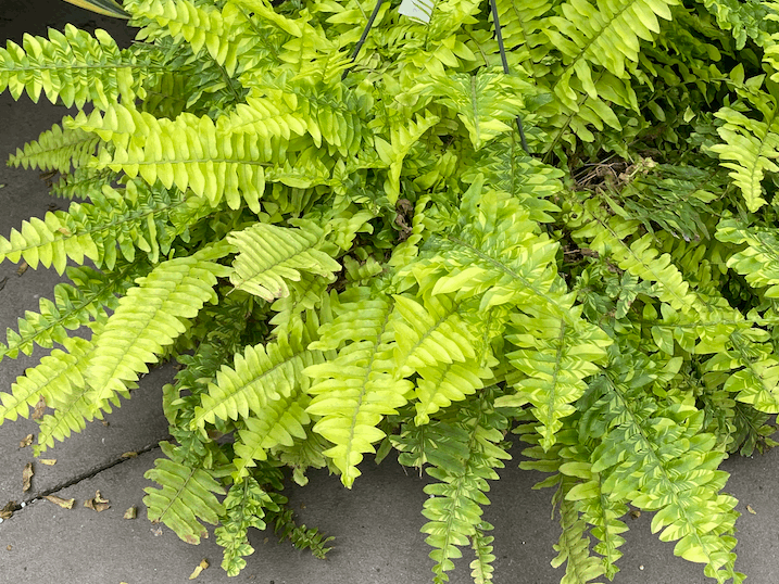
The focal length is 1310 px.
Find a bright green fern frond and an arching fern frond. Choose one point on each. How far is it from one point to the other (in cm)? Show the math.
Bright green fern frond: at (98, 229), depth ≈ 96.9 cm
Arching fern frond: at (355, 379), depth ≈ 88.5 cm
Offset in the image plane ≈ 21.7 cm
Depth offset = 96.9 - 88.5 = 8.4 cm
Straight-line distance = √(offset in the image plane² + depth offset²) = √(21.7² + 8.4²) = 23.3 cm
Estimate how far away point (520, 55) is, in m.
1.034
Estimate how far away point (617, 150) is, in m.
1.052
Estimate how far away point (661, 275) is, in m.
0.956
